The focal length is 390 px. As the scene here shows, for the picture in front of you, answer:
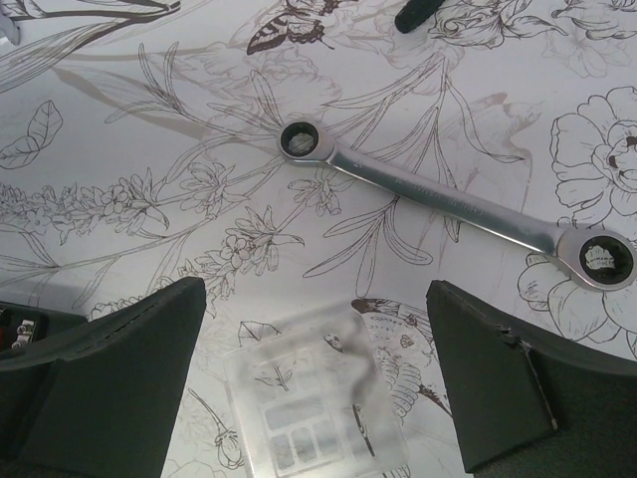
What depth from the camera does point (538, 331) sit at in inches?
3.68

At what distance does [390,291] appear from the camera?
0.800 ft

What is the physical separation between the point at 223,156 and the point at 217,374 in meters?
0.15

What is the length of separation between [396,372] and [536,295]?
0.10 meters

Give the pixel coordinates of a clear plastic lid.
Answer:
(317, 414)

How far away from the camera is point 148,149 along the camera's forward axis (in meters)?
0.29

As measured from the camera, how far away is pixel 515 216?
0.791 feet

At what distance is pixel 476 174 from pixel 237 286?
6.78 inches

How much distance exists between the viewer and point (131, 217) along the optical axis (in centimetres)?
27.8

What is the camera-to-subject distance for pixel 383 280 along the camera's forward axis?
246 mm

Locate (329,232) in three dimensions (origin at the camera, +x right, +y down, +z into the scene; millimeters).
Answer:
(5, -6, 257)

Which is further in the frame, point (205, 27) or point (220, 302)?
point (205, 27)

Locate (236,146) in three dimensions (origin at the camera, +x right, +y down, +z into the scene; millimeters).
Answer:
(-61, -68, 280)

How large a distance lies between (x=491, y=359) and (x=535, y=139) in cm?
21.1

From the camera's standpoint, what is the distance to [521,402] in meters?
0.08

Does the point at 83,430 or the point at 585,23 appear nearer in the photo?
the point at 83,430

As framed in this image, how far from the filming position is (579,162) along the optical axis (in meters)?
0.25
